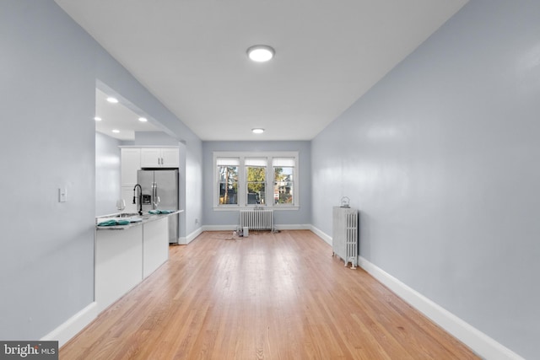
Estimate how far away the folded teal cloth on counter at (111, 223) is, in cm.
288.1
